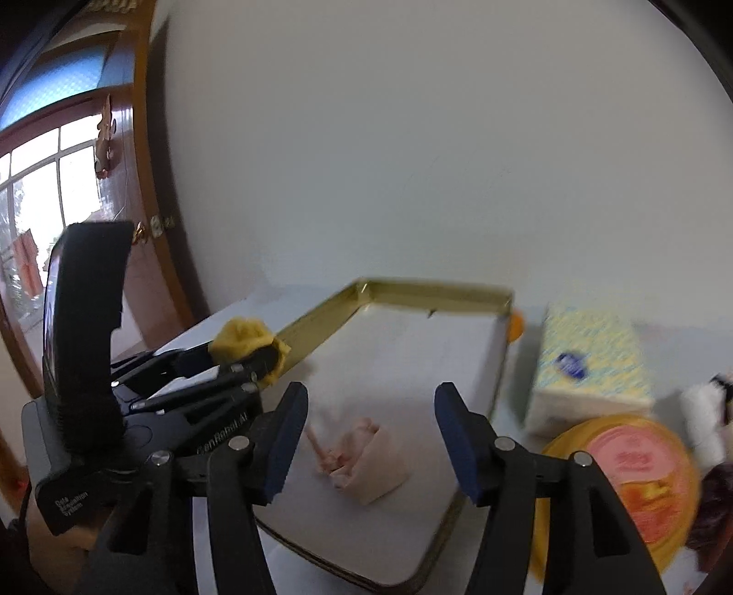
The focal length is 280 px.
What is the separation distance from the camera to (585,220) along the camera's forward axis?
238 millimetres

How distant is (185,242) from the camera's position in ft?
2.379

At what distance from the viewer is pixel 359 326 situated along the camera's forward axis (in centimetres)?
32.8

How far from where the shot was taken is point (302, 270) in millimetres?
517

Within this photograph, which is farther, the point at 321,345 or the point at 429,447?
the point at 321,345

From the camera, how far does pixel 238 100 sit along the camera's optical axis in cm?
39.0

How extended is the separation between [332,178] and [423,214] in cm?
15.4

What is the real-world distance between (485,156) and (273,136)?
351 millimetres

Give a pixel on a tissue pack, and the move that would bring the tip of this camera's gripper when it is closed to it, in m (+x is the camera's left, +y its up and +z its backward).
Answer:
(593,362), offset (-0.144, 0.005, -0.009)

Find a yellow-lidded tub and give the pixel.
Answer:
(637,472)

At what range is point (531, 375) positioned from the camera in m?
0.216

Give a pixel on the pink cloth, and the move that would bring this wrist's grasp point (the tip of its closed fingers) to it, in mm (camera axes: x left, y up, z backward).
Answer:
[369,462], offset (1, -47, -14)

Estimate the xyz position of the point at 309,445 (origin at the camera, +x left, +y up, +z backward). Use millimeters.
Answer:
(43, -94, -185)

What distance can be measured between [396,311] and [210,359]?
0.222 meters

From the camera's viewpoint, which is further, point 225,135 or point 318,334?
point 225,135

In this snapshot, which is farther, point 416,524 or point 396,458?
point 396,458

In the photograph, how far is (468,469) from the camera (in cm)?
7.3

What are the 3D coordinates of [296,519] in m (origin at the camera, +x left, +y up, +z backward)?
(0.044, -0.123, -0.132)

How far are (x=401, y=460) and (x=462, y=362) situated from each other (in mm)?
111

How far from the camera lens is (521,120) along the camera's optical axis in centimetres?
22.4
